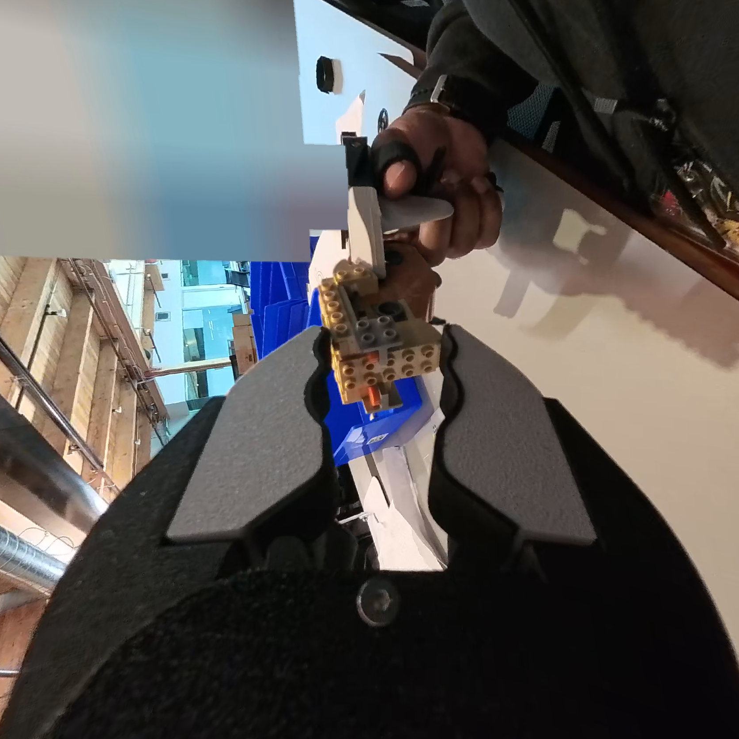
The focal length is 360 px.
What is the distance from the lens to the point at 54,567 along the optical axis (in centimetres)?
323.0

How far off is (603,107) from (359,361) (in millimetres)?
124

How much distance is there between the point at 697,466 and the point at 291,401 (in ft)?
0.725

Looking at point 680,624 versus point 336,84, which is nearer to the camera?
point 680,624

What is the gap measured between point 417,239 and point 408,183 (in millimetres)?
50

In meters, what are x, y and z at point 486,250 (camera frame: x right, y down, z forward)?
(0.106, -0.108, 0.312)

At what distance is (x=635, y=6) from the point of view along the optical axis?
95 millimetres

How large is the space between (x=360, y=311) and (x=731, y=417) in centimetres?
18.9

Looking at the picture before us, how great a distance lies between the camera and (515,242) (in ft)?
0.915

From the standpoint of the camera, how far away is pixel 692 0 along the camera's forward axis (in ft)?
0.270

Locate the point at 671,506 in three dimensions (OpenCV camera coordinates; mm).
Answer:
(175, 79, 200)

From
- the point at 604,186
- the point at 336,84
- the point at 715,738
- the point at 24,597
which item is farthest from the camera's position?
the point at 24,597

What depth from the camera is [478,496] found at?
0.067 meters

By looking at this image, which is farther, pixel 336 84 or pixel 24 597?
pixel 24 597

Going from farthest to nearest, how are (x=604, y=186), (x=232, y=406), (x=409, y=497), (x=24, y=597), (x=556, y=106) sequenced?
1. (x=24, y=597)
2. (x=409, y=497)
3. (x=556, y=106)
4. (x=604, y=186)
5. (x=232, y=406)

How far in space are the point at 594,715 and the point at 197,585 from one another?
0.054 meters

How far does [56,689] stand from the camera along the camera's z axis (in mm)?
47

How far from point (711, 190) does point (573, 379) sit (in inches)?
5.21

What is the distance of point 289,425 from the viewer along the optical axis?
0.274 feet

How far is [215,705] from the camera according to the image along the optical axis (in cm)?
4.2

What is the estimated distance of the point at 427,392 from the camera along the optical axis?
1.478 feet

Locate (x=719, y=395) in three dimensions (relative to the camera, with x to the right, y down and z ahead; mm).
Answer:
(176, 13, 170)

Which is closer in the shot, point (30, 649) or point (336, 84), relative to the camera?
point (30, 649)
